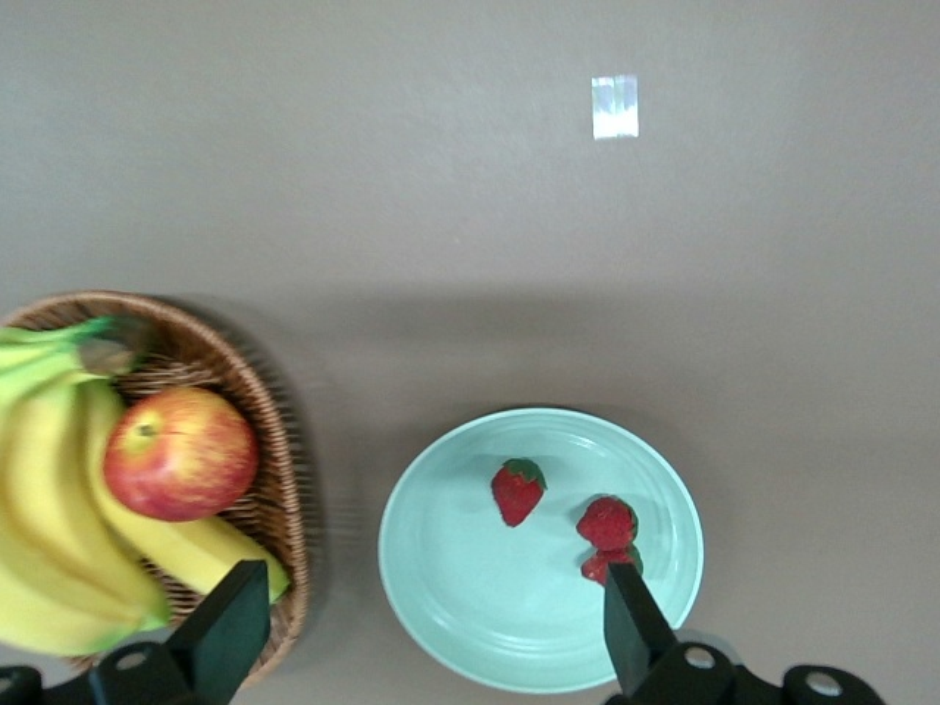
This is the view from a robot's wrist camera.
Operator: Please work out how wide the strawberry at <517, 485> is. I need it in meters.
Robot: 0.029 m
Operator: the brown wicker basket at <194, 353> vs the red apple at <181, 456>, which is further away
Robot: the brown wicker basket
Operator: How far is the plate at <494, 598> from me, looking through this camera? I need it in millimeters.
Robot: 383 mm
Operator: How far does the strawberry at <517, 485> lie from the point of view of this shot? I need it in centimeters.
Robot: 32.9 cm
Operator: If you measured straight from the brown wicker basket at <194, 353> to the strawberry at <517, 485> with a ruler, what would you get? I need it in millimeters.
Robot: 207 mm
